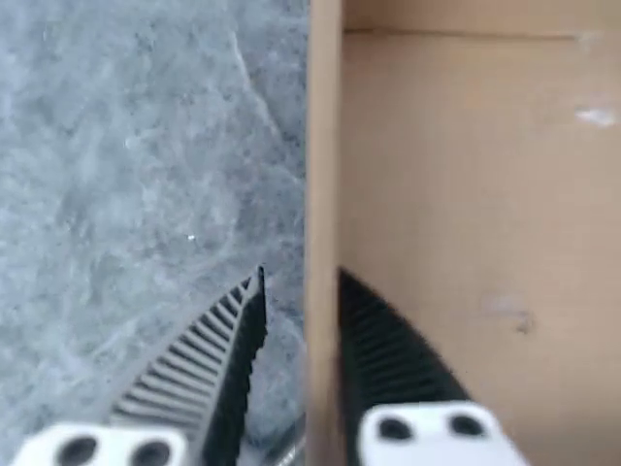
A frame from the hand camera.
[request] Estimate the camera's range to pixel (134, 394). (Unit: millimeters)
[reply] 83 mm.
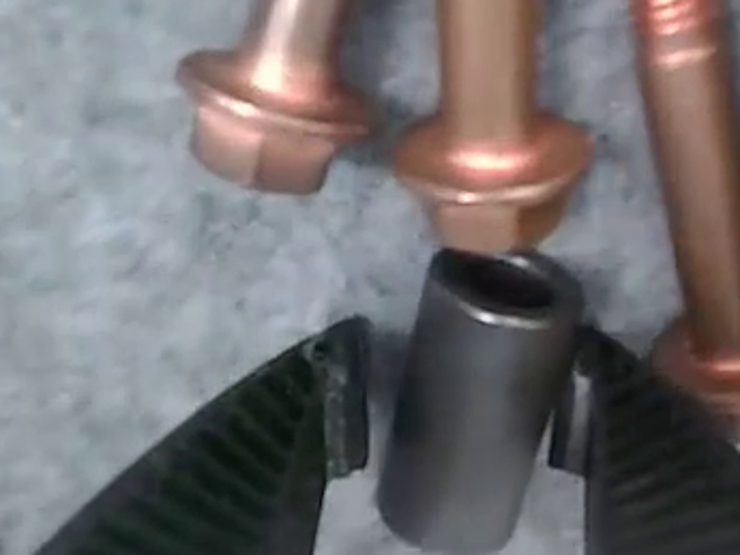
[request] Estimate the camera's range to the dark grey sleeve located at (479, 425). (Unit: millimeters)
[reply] 128 mm.
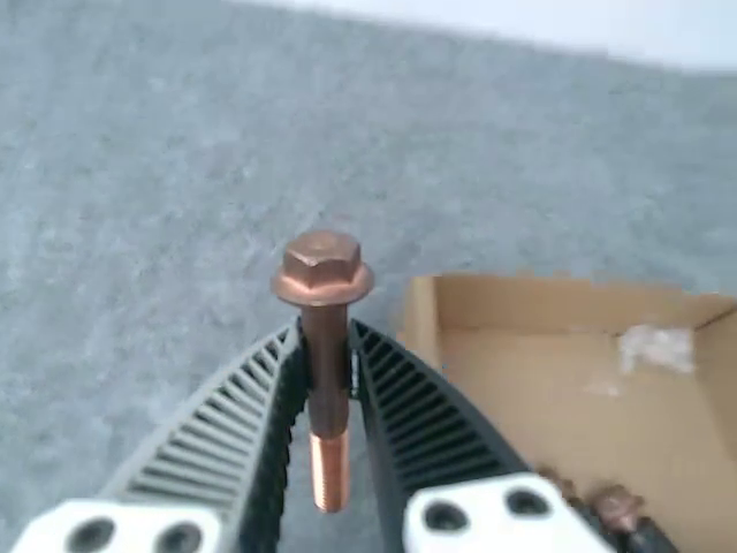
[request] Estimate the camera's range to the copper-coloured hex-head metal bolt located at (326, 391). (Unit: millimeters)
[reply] 124 mm.
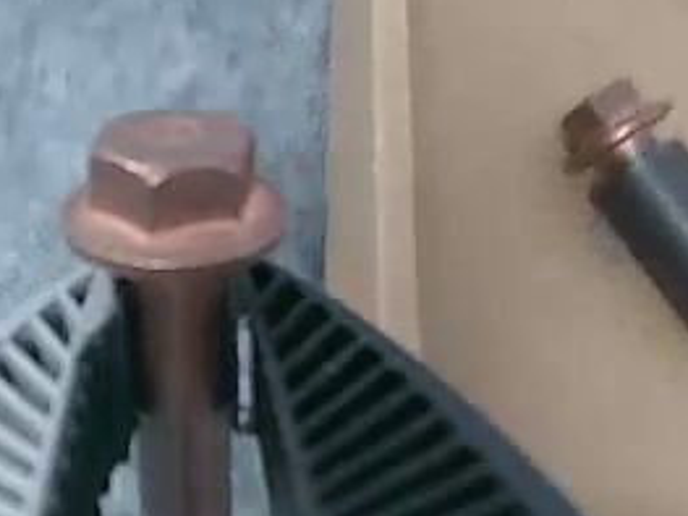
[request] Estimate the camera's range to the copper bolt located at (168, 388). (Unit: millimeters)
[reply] 118 mm.
